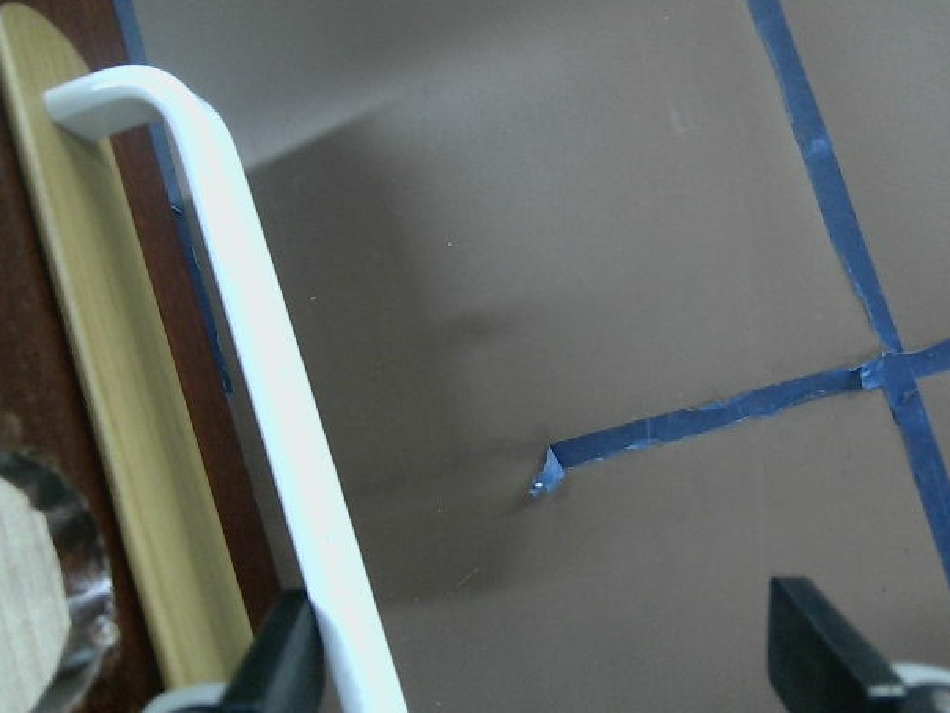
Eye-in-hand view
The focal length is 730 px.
To aim the arm at the white handle, jog it 9 centimetres left and 11 centimetres up.
